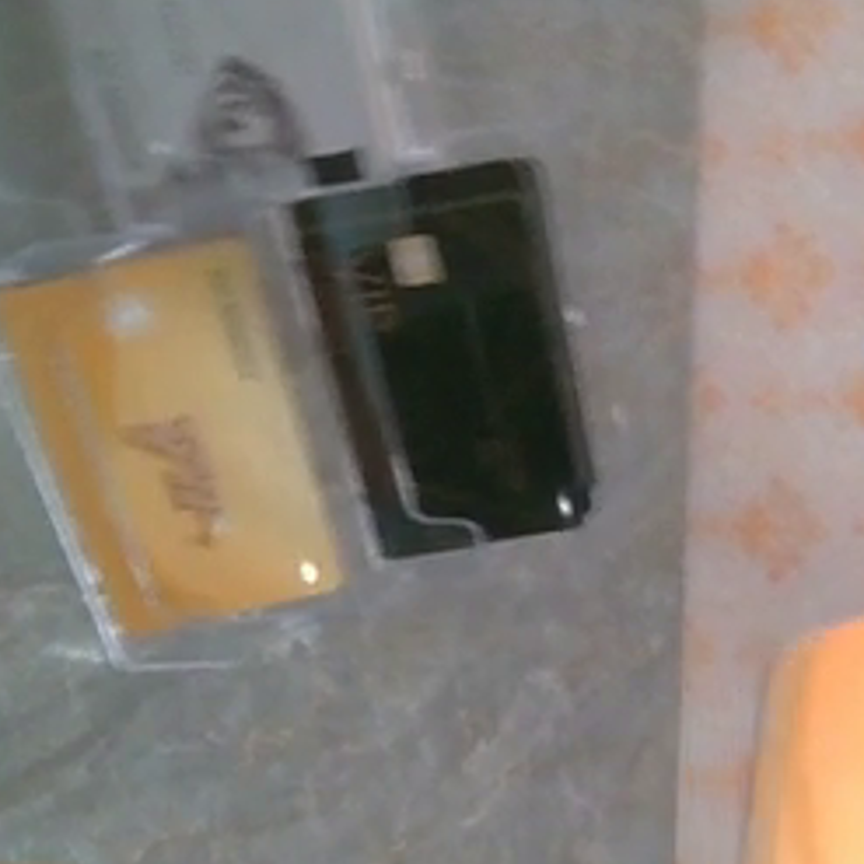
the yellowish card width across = 2 inches
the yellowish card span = 3 inches
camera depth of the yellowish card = 12 inches
